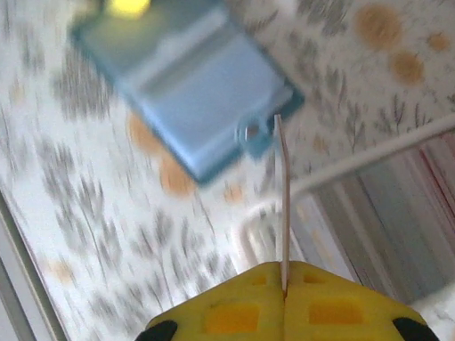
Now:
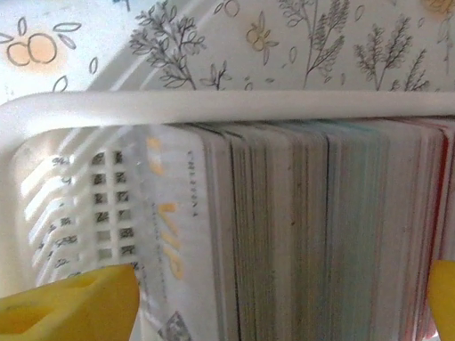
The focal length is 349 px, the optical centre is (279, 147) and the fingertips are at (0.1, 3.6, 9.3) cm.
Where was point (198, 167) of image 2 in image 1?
[315, 208]
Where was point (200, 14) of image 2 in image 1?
[290, 146]
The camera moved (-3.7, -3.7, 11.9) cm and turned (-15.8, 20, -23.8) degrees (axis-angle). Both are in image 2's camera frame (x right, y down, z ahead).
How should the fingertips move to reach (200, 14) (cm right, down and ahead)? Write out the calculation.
Same point in image 1: (290, 146)
Lens distortion: small, but the point shifts too little to triangulate reliably
Depth ~ 12.5 cm
Right of the camera = (x - centre x) * depth / focal length = (200 - 279) * 12.5 / 349 = -2.8 cm
Down from the camera = (y - centre y) * depth / focal length = (14 - 147) * 12.5 / 349 = -4.8 cm
From the fingertips = (right, down, depth) - fingertips = (-2.8, -4.8, 12.5) - (0.1, 3.6, 9.3) = (-2.9, -8.4, 3.2) cm
If I closed now, would that point be between the fingertips? no
